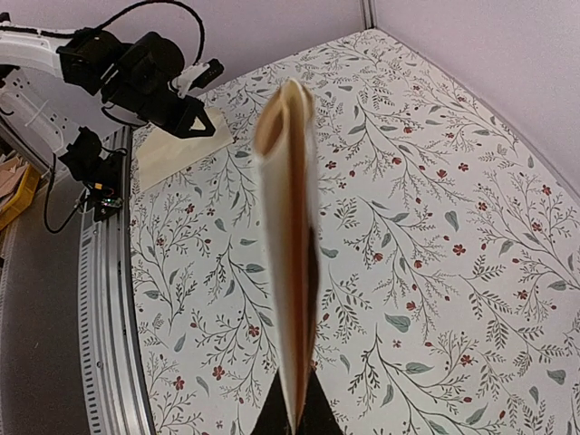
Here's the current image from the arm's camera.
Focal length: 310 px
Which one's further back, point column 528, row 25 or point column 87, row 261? point column 87, row 261
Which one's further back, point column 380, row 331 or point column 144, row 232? point column 144, row 232
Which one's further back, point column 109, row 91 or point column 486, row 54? point column 486, row 54
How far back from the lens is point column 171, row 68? ~13.6 inches
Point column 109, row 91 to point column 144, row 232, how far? ~10.2 inches
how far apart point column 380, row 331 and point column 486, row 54 ~19.8 inches
